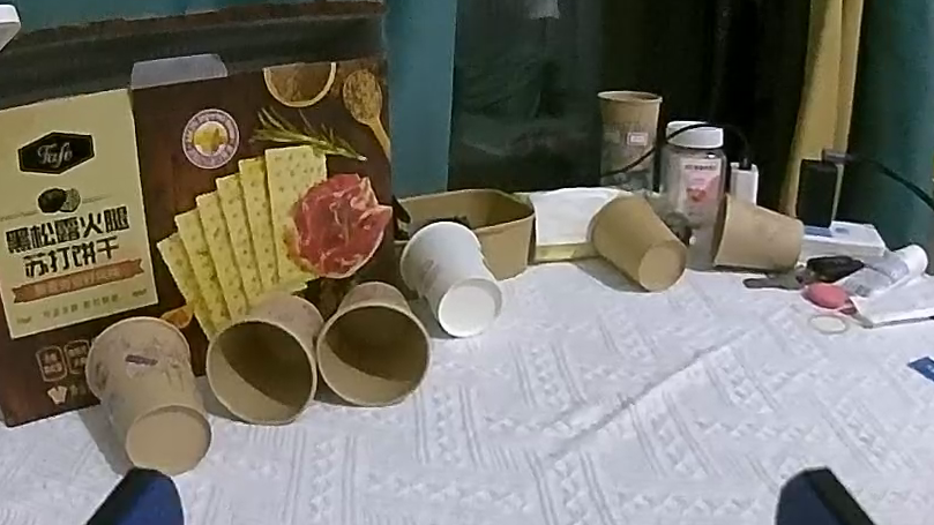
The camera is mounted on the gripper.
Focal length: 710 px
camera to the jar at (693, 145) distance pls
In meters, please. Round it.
approx. 0.77 m
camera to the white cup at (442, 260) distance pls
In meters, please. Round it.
approx. 0.57 m
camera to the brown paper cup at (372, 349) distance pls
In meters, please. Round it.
approx. 0.51 m
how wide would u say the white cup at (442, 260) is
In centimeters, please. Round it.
approx. 6 cm
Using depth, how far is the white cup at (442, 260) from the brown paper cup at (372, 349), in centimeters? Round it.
approx. 10 cm
